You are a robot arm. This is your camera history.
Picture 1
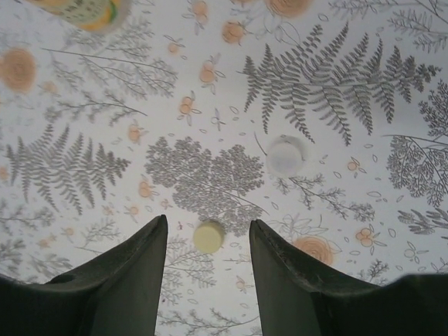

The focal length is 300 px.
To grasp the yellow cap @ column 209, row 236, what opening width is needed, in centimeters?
3 cm or so.
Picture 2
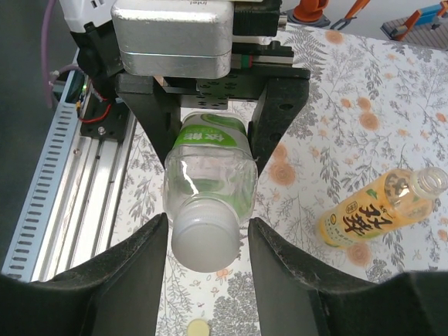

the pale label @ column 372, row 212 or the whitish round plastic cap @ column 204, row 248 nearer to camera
The whitish round plastic cap sits closer.
